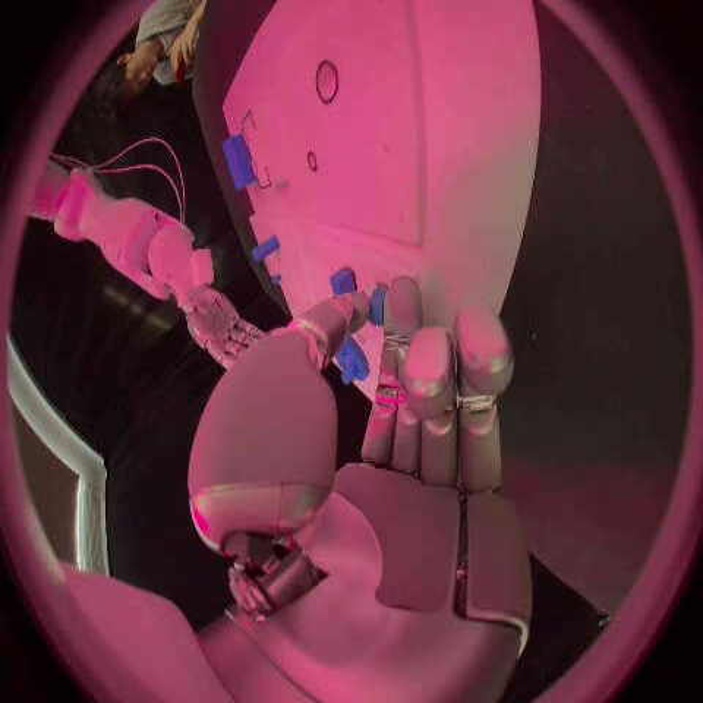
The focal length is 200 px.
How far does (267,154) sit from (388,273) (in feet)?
0.50

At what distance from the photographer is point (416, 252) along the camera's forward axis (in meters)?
0.11

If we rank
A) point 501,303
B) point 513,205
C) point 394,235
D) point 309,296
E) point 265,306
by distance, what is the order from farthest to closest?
point 265,306, point 309,296, point 394,235, point 501,303, point 513,205

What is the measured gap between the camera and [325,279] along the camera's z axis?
0.691 feet

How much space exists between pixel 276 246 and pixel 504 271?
251 mm

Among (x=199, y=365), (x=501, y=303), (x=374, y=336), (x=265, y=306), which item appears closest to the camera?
(x=501, y=303)

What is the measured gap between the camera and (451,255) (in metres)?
0.10

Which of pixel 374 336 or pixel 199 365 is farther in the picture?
pixel 199 365

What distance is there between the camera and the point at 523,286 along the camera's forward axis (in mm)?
73

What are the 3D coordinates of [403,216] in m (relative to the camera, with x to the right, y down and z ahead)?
(0.027, -0.060, 0.098)

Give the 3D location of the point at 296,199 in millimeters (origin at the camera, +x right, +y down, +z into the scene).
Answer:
(-57, -122, 171)

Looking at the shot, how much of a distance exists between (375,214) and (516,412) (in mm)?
144

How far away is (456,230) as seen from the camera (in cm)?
8.6

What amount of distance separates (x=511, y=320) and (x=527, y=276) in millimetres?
23

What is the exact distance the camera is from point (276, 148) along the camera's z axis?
144mm

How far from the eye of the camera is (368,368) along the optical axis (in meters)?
0.24

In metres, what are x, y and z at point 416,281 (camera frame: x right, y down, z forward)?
(0.041, -0.037, 0.122)

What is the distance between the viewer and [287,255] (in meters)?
0.25

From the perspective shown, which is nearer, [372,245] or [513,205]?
[513,205]

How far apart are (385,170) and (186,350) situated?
1068 millimetres

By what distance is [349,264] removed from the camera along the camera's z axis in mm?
164

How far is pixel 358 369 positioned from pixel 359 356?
1.7 centimetres

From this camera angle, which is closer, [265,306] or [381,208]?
[381,208]
